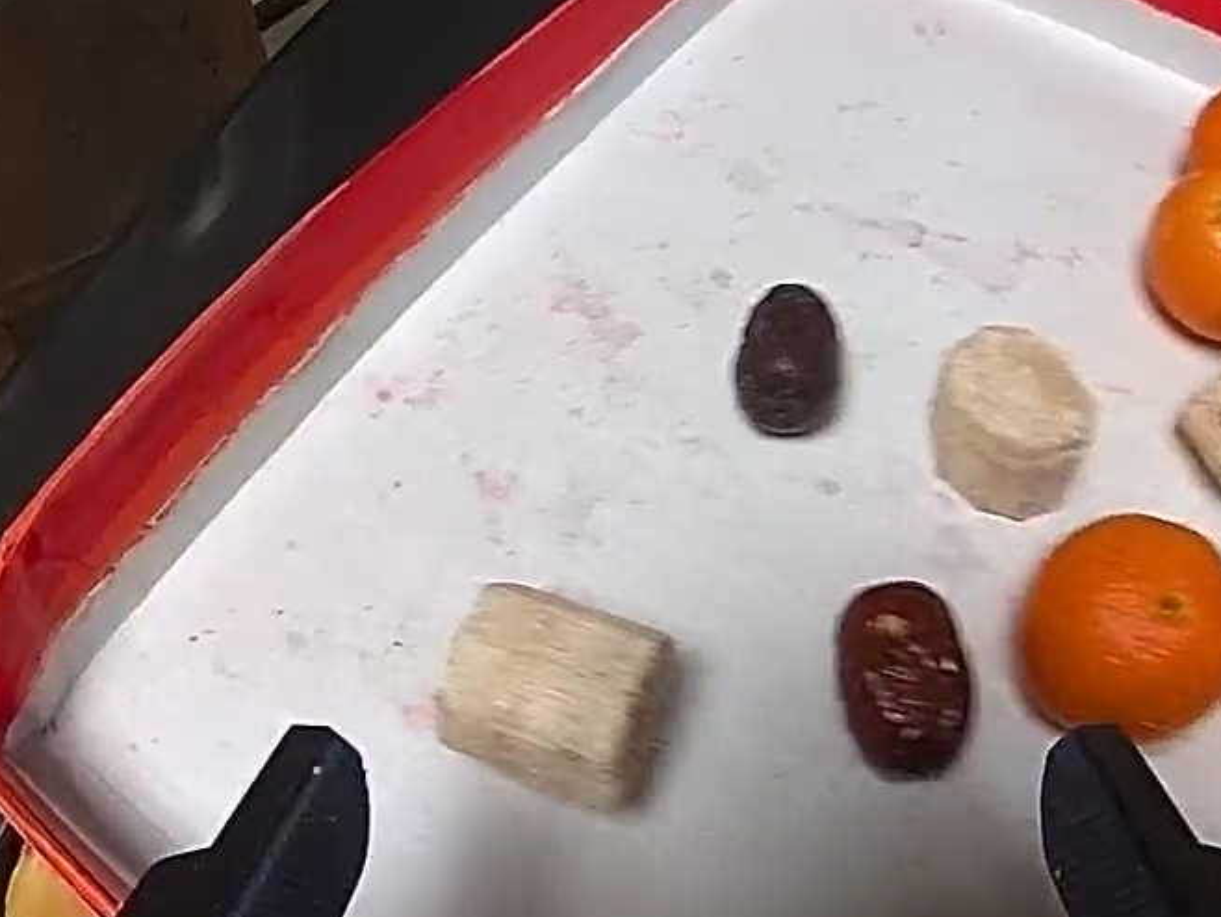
If this image were projected onto a see-through screen, is the red-rimmed white tray at column 390, row 227 on the left or right for viewers behind the screen? -> right
Panning which way, left or right, would be sensible if you want the date centred in the shot? -> right
Could the gripper sweep through the whole right half of the photo and hit the date? -> yes
